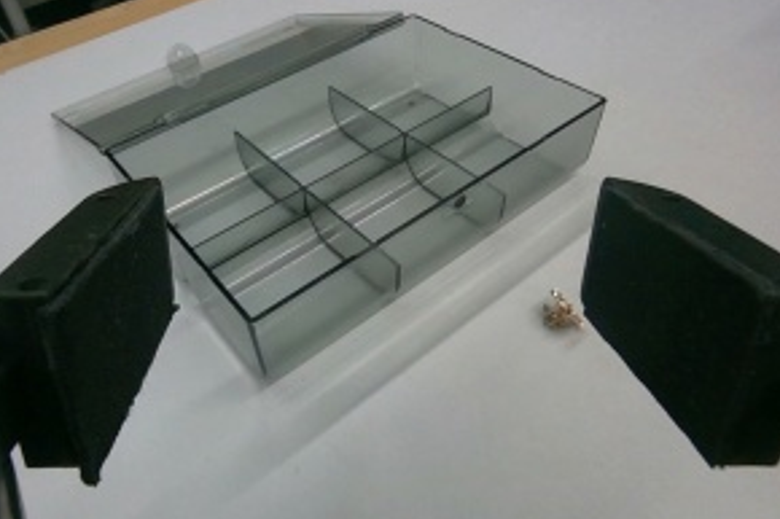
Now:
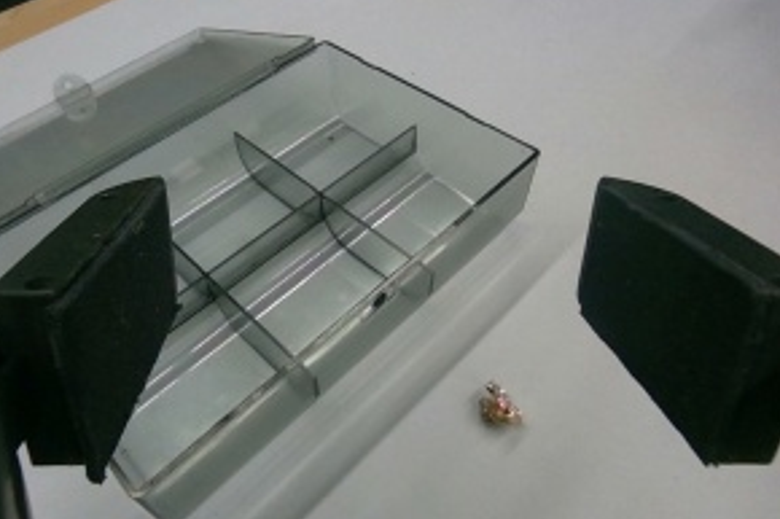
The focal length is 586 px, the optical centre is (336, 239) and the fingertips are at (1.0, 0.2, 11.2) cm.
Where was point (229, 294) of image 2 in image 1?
[329, 207]
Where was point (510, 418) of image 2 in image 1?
[571, 320]
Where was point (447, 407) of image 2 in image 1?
[513, 312]
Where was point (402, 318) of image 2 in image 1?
[472, 244]
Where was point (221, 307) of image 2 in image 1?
[313, 221]
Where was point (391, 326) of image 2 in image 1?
[462, 249]
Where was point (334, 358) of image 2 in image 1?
[413, 265]
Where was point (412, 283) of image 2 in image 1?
[483, 211]
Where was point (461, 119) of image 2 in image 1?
[534, 75]
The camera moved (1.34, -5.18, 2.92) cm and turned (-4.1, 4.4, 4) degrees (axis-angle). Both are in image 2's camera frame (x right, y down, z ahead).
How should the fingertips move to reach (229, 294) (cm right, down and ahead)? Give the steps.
Same point in image 1: (329, 207)
Lens distortion: small
Without the rotation = (329, 207) rotated by (4.1, -4.4, -4) degrees = (280, 167)
Parallax in y = 167 - 294 = -127 px
Pixels from centre = 167 - 239 = -72 px
Depth = (focal length × move down - pixels from centre × move ahead) / parallax = (586 × (-5.18) - (-72) × 2.92) / (-127) = (-3035.48 - (-210.24)) / (-127) = -2825.24 / (-127) = 22.2 cm
Right of the camera = (x - centre x) × depth / focal length = (229 - 336) × 22.2 / 586 = -4.1 cm
Down from the camera = (y - centre y) × depth / focal length = (294 - 239) × 22.2 / 586 = 2.1 cm
Offset = (right, down, depth) - fingertips = (-4.1, 2.1, 22.2) - (1.0, 0.2, 11.2) = (-5.1, 1.9, 11.0) cm
Would the fingertips close on that exact spot? no
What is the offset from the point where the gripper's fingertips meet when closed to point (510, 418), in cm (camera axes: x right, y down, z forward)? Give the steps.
Same point in image 1: (571, 320)
Lens distortion: small
Without the rotation = (571, 320) rotated by (4.1, -4.4, -4) degrees = (522, 262)
Parallax in y = 262 - 418 = -156 px
Pixels from centre = 262 - 239 = 23 px
Depth = (focal length × move down - pixels from centre × move ahead) / parallax = (586 × (-5.18) - 23 × 2.92) / (-156) = (-3035.48 - 67.16) / (-156) = -3102.64 / (-156) = 19.9 cm
Right of the camera = (x - centre x) × depth / focal length = (510 - 336) × 19.9 / 586 = 5.9 cm
Down from the camera = (y - centre y) × depth / focal length = (418 - 239) × 19.9 / 586 = 6.1 cm
Offset = (right, down, depth) - fingertips = (5.9, 6.1, 19.9) - (1.0, 0.2, 11.2) = (4.9, 5.9, 8.7) cm
Would the fingertips close on that exact spot? no
